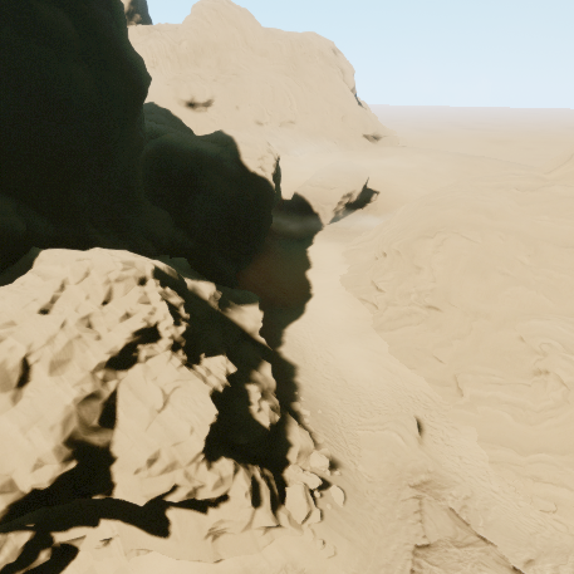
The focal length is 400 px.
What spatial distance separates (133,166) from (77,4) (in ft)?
34.2

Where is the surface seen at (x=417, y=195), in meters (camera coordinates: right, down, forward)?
(17.56, -12.35, 59.17)

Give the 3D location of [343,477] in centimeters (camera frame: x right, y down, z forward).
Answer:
(285, 995, 2058)

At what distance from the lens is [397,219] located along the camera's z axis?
37.9 m

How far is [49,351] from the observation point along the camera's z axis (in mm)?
13041

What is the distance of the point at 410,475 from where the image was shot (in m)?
21.3

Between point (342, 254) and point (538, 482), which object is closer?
point (538, 482)

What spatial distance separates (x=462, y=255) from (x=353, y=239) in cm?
2056

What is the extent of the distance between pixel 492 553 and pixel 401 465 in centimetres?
512

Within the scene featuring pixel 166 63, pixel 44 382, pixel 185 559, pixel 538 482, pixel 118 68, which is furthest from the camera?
pixel 166 63

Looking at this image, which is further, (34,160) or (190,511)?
(34,160)

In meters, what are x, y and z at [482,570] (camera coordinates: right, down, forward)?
(8.28, 12.17, 17.31)

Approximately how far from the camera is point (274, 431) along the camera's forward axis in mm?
20429

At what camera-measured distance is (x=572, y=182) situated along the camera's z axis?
29379mm

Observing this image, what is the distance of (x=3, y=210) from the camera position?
810 inches

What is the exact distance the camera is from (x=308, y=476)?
740 inches

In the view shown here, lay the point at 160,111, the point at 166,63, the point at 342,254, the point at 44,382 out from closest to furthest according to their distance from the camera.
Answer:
the point at 44,382 → the point at 342,254 → the point at 160,111 → the point at 166,63

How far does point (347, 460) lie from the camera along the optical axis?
21915mm

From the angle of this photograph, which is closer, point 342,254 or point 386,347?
point 386,347

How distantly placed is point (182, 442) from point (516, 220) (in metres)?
25.0

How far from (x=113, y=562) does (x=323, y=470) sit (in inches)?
416

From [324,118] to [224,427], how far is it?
6947cm

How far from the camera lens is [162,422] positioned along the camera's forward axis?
1412 centimetres
